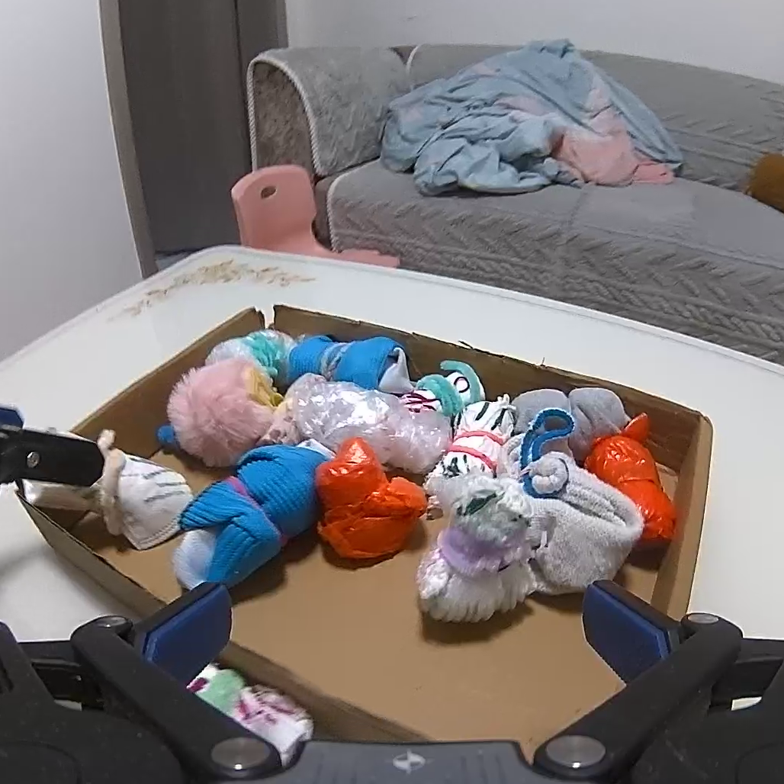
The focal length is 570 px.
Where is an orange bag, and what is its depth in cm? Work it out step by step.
Position in the image: (370, 519)
Opposite edges: (317, 469), (405, 542)
Size in pixels = sqrt((405 - 317)^2 + (542 - 469)^2) = 114 px
Real size: about 5.5 cm
Distance from the camera = focal length * real size / size in pixels = 570 * 5.5 / 114 = 27.5 cm
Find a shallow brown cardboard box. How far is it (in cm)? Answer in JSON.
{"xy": [323, 629], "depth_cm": 24.4}
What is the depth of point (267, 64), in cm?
111.0
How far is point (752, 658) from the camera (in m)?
0.079
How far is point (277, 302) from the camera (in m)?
0.527
